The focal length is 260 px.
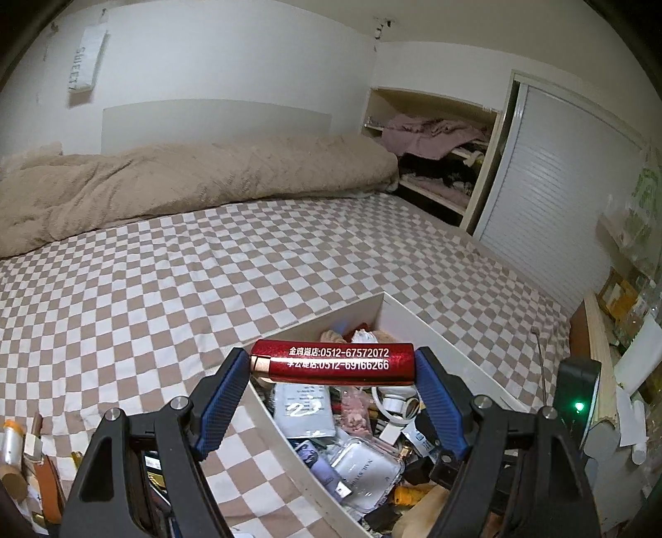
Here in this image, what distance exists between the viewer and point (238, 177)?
781 mm

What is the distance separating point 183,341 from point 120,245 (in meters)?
0.433

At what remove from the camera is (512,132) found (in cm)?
70.5

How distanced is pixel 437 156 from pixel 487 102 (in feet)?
1.246

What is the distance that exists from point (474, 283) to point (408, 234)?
0.319 metres

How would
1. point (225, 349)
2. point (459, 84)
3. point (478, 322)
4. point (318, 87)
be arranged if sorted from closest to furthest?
point (225, 349)
point (478, 322)
point (459, 84)
point (318, 87)

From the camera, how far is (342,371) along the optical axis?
108mm

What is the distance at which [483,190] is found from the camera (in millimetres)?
893

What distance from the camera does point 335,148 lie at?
1080 millimetres

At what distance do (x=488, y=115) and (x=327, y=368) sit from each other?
50.19 inches

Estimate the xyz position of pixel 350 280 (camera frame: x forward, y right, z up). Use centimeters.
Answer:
(60.8, 5.4, 0.8)

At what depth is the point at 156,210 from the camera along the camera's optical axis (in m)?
0.669

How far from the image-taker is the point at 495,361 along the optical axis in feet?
1.469

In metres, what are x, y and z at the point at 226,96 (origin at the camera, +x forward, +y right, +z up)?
(0.818, -0.440, 0.815)

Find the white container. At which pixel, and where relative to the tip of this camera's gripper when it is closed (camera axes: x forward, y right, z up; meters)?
[464, 364], offset (0.182, 0.194, -0.081)

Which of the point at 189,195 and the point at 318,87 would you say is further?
the point at 318,87

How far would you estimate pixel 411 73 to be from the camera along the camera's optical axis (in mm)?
936

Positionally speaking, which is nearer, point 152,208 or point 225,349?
point 225,349
